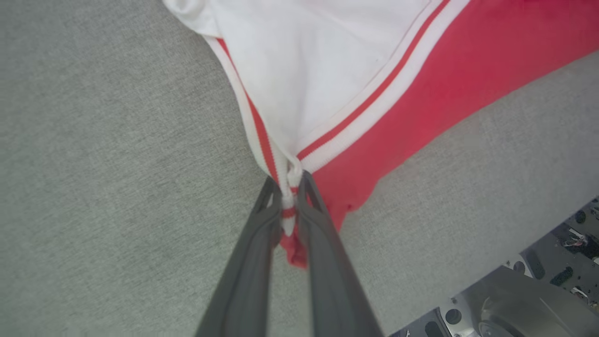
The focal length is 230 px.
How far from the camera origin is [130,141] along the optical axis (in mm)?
139

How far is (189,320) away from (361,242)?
0.12 metres

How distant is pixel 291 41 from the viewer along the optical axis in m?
0.13

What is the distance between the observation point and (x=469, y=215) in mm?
164

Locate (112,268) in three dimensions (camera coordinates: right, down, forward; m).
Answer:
(-0.118, 0.069, 0.138)

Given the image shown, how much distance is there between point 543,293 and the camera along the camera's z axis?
301mm

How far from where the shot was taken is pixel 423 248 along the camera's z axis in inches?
6.38

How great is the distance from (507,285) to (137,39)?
55.5 centimetres

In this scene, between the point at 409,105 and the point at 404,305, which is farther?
the point at 404,305

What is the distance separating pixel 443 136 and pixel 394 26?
0.261ft

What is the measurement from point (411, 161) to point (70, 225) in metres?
0.23

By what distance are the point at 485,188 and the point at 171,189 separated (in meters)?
0.21

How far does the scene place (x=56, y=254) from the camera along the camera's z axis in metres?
0.14

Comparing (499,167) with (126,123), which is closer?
(126,123)

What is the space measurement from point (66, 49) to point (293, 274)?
209 mm

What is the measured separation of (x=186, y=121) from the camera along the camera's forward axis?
0.462 feet

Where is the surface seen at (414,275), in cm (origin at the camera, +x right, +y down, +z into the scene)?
(8.4, 8.4, 16.4)

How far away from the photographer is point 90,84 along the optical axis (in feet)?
0.45

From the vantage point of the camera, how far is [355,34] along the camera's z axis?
0.14 meters

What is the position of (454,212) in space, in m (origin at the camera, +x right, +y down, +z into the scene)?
(0.111, 0.038, 0.162)

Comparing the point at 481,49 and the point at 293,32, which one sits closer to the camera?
the point at 293,32
